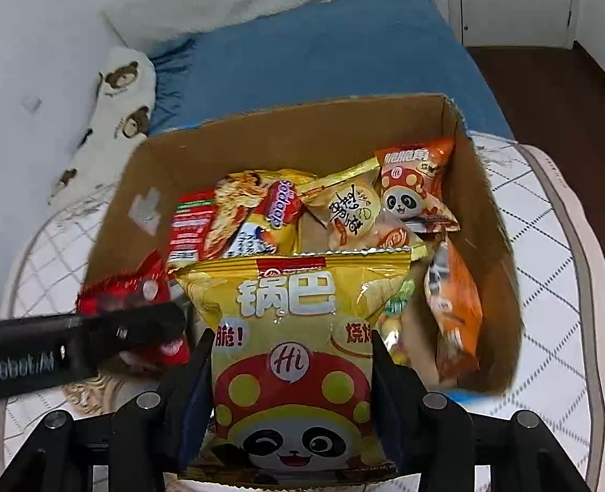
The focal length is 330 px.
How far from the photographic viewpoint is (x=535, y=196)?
30.4 centimetres

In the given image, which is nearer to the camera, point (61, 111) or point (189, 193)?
point (189, 193)

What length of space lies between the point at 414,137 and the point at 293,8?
1330 mm

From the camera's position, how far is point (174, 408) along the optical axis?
0.072m

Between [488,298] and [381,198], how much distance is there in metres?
0.133

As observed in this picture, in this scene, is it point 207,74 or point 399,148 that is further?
point 207,74

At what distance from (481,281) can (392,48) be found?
0.989 meters

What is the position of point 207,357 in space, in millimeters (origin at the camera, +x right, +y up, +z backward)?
(-29, -34, -94)

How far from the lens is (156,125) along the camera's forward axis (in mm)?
1105

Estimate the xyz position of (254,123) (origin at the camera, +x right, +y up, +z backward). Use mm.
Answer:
(-46, 119, -302)

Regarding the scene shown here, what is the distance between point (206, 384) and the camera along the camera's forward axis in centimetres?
8.8

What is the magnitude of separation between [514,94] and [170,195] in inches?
62.52

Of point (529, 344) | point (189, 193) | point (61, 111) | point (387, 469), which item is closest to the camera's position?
point (387, 469)

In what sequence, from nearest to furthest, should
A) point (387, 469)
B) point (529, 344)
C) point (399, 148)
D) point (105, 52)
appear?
point (387, 469), point (529, 344), point (399, 148), point (105, 52)

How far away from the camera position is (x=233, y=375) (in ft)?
0.296

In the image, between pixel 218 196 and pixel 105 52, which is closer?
pixel 218 196

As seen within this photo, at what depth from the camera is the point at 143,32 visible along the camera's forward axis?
1263mm

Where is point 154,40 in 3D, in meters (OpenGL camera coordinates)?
(-0.741, 1.050, -1.316)

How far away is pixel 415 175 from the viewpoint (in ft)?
0.877

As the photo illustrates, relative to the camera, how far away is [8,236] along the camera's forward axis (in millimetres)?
770

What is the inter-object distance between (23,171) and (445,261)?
128.7 centimetres

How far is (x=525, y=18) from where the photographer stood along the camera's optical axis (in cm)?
116.2

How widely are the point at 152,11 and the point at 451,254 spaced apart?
170.4 cm
